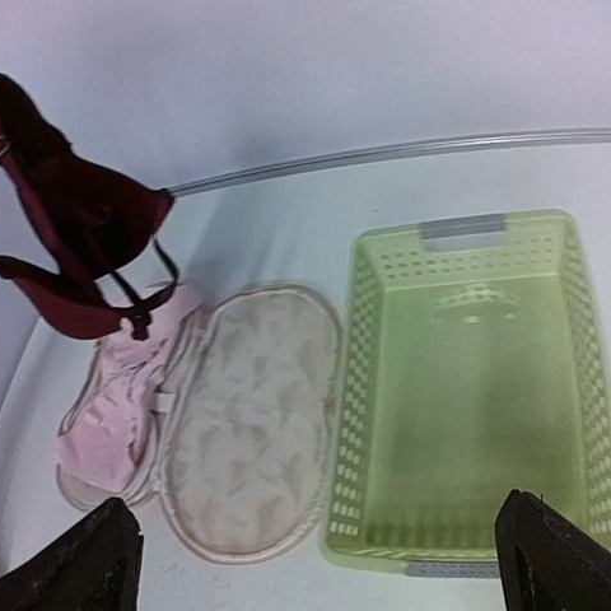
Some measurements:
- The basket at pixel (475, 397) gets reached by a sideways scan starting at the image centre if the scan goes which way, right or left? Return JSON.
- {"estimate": "right"}
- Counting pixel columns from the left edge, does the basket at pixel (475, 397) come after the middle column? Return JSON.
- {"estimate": "yes"}
